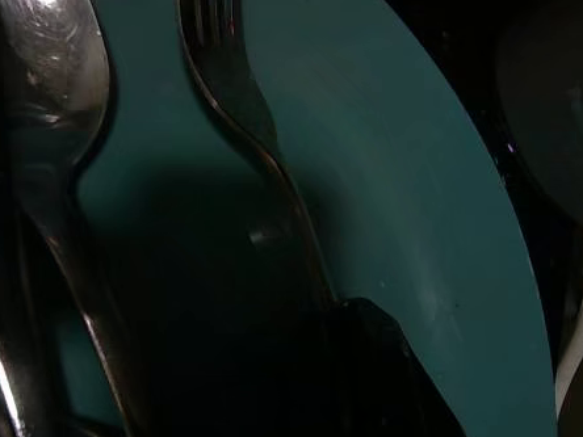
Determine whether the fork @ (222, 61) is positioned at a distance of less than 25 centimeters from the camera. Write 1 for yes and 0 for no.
1

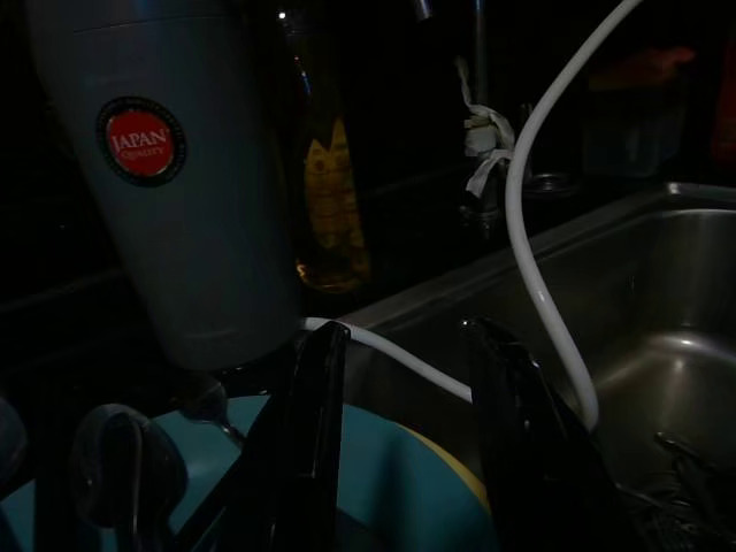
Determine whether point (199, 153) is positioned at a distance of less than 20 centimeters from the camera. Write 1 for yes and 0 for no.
0

